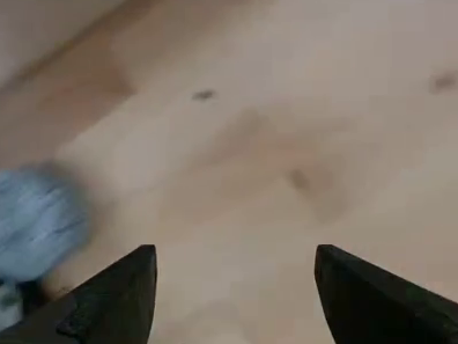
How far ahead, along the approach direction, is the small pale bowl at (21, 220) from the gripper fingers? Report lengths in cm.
8.3 cm
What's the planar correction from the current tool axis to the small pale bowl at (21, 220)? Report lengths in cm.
10.7 cm to the left, 2.3 cm down
